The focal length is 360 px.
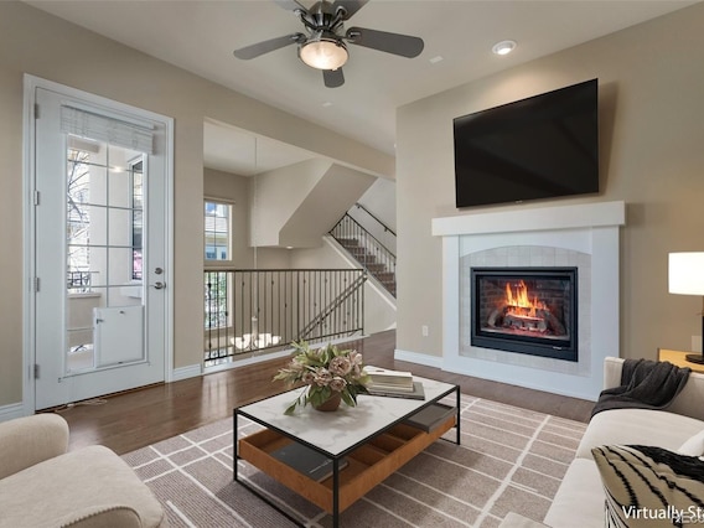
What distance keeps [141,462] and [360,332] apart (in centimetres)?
520

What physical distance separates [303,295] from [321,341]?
2353 millimetres

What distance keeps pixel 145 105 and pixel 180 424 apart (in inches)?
109

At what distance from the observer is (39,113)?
108 inches

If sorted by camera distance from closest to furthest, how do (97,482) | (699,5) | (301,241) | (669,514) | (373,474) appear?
(669,514)
(97,482)
(373,474)
(699,5)
(301,241)

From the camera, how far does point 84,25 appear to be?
2.93 meters

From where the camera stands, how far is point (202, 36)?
10.1ft

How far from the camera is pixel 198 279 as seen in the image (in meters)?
3.75

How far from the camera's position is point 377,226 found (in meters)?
8.56

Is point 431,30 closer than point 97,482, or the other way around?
point 97,482

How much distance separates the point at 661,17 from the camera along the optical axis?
2788mm

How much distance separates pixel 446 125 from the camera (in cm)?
395

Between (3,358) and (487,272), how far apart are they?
13.2 feet

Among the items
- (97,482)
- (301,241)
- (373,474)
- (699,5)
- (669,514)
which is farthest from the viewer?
(301,241)

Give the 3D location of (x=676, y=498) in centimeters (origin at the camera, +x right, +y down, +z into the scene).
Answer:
(44, 32, 49)

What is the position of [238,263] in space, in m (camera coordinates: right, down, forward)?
(-2.39, -0.01, 7.72)

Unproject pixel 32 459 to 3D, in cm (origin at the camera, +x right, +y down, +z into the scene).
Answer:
(-112, 68, 129)

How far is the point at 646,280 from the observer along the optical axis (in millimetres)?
2841

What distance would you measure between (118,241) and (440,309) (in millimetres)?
3210

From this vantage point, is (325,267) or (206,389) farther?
(325,267)

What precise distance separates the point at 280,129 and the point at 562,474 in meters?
4.31

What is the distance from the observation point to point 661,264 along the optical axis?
2777mm

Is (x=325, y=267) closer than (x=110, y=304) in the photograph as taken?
No
